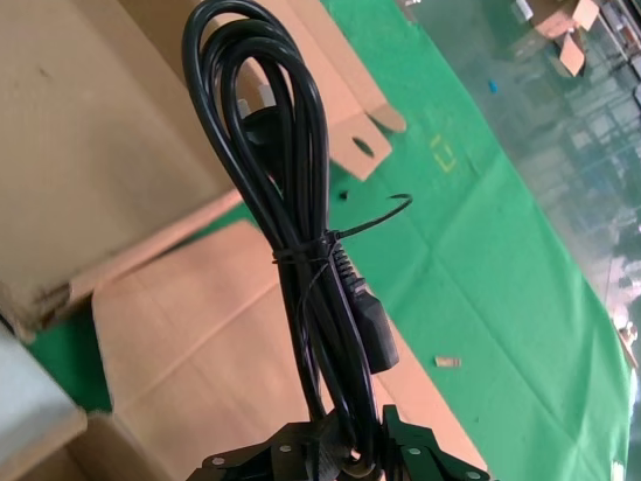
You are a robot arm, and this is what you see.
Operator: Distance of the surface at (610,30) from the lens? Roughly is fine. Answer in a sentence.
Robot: Along the camera's viewing axis, the surface at (610,30) is 19 feet out.
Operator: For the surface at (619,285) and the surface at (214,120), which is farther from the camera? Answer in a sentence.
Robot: From the camera's viewpoint, the farther of the surface at (619,285) and the surface at (214,120) is the surface at (619,285).
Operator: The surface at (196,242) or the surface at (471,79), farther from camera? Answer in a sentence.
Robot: When the surface at (196,242) and the surface at (471,79) are compared by camera distance, the farther is the surface at (471,79).
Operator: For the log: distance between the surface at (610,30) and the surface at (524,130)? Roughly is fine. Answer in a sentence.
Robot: distance from the surface at (610,30) to the surface at (524,130) is roughly 13 feet
